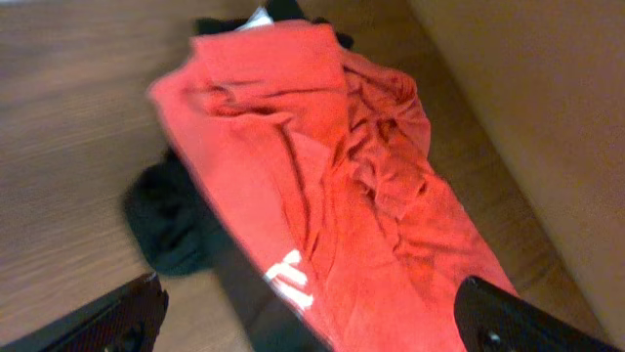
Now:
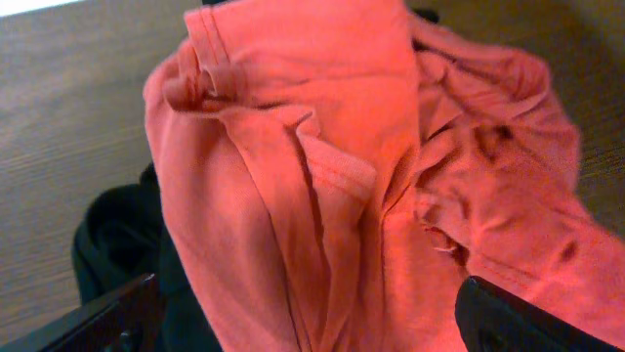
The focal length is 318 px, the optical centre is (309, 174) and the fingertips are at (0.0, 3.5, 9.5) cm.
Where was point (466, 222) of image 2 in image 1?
[374, 177]
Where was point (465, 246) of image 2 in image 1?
[374, 190]
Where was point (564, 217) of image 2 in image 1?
[421, 171]
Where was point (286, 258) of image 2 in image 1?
[284, 201]
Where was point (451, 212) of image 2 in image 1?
[366, 172]
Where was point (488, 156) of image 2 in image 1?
[384, 139]
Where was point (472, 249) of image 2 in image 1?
[377, 191]
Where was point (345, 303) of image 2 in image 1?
[318, 223]
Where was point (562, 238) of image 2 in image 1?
[420, 182]
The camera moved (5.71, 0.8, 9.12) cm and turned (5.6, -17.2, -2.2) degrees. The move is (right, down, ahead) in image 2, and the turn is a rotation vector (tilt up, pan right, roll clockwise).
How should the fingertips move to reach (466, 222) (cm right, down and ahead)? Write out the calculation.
In image 1: (374, 177)
Lens distortion: small, but there's too little parallax to triangulate reliably
Depth ≈ 14.4 cm
Right of the camera = (x - centre x) · depth / focal length = (466 - 309) · 14.4 / 318 = 7.1 cm
Down from the camera = (y - centre y) · depth / focal length = (222 - 174) · 14.4 / 318 = 2.2 cm
Offset = (right, down, depth) - fingertips = (7.1, 2.2, 14.4) - (0.0, 3.5, 9.5) = (7.1, -1.3, 4.9) cm
Is that point where the fingertips would close? no
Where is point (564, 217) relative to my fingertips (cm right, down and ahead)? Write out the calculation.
In image 1: (421, 171)
Lens distortion: small, but there's too little parallax to triangulate reliably
Depth ≈ 15.5 cm
Right of the camera ≈ 12.6 cm
Down from the camera ≈ 2.1 cm
Offset = (right, down, depth) - fingertips = (12.6, 2.1, 15.5) - (0.0, 3.5, 9.5) = (12.6, -1.4, 6.0) cm
Is that point where the fingertips would close? no
